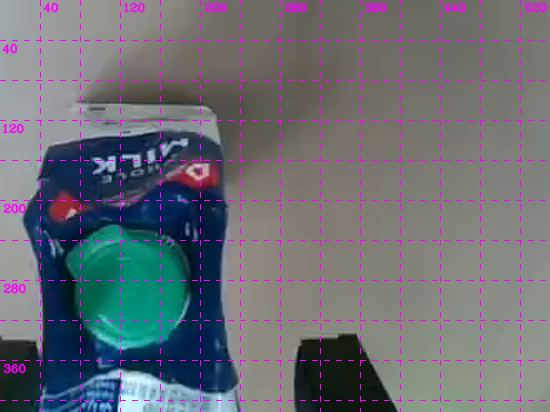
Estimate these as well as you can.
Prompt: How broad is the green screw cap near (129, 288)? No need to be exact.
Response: 32 millimeters

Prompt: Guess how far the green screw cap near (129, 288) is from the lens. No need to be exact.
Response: 168 millimeters

